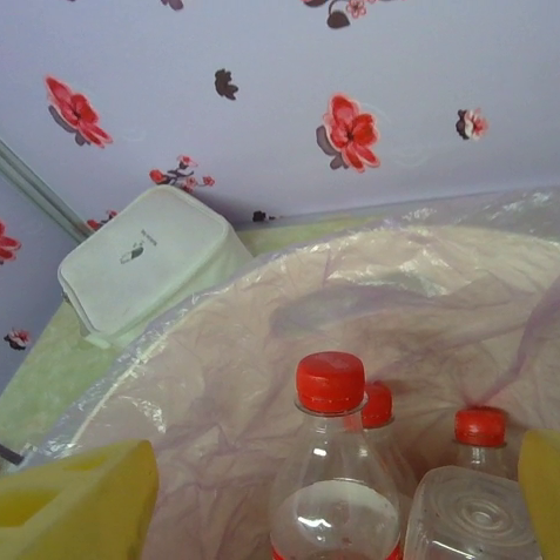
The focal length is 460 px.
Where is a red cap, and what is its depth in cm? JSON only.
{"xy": [329, 377], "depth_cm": 19.3}
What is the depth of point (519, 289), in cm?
18.7
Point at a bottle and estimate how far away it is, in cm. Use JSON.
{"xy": [334, 496], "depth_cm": 20.0}
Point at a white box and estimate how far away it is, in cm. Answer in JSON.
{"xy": [167, 249], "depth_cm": 63.2}
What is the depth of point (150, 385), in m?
0.21
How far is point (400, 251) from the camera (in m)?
0.20
